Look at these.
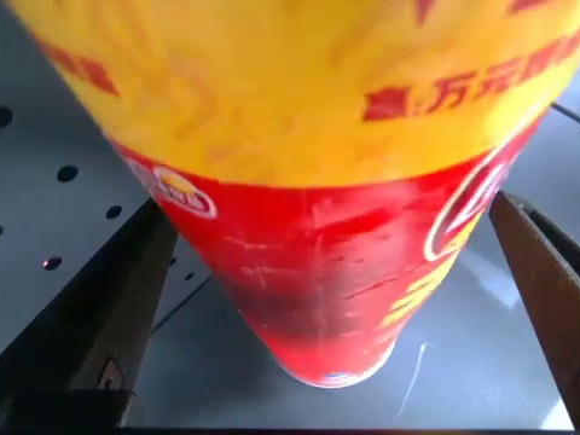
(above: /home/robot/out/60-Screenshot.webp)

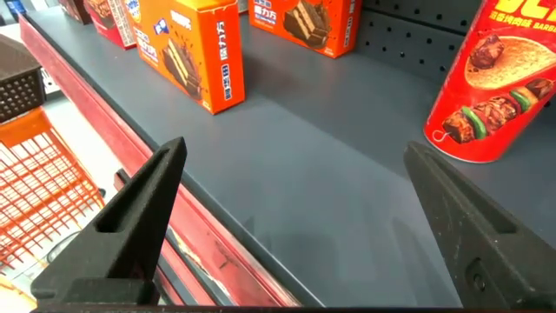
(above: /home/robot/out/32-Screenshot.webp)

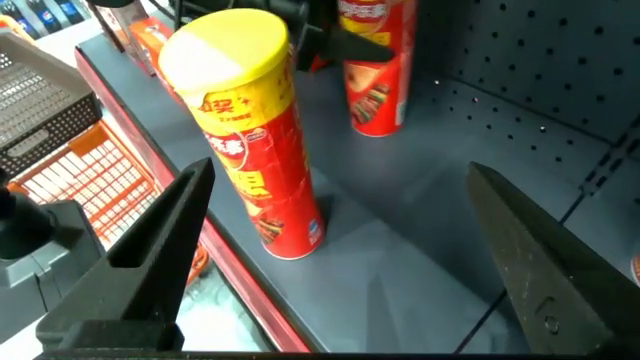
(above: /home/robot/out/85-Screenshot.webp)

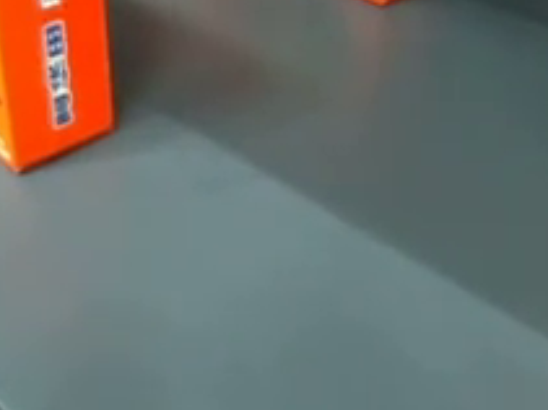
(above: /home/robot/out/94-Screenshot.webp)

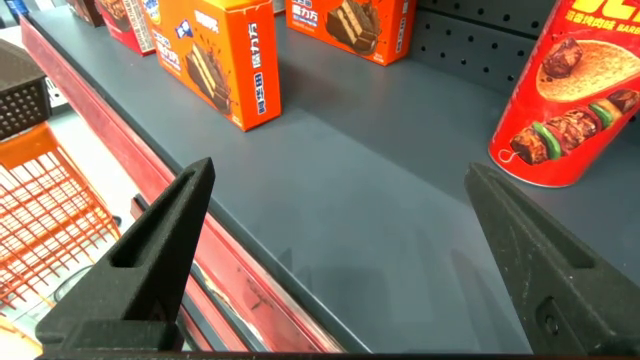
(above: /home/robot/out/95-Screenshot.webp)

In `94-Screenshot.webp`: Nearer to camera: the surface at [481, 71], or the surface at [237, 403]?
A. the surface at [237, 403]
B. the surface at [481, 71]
A.
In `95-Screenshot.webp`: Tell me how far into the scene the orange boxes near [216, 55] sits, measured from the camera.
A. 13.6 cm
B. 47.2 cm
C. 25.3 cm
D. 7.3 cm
C.
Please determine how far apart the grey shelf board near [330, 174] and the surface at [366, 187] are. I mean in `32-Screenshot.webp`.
3.0 cm
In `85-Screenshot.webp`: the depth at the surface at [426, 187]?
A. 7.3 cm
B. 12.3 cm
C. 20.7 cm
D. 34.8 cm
D.
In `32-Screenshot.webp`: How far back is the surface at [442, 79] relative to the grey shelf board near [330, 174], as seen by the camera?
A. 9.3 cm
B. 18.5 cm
A.
